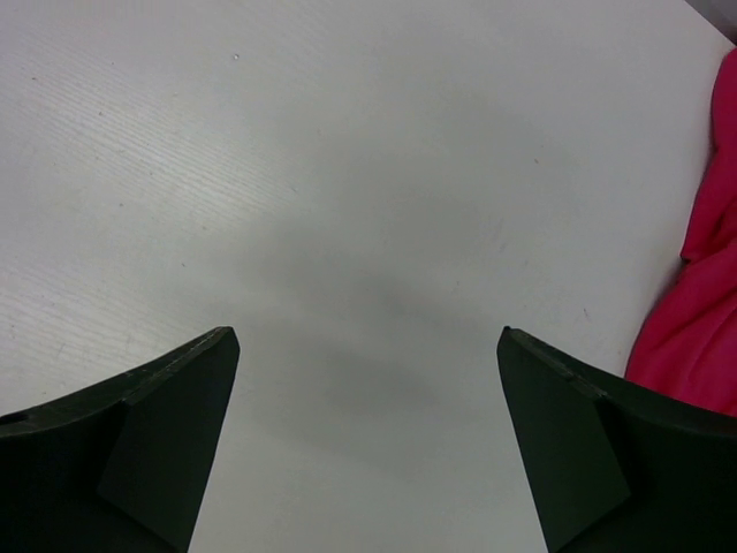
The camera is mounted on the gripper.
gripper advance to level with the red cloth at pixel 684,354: 4 in
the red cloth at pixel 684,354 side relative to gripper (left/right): Right
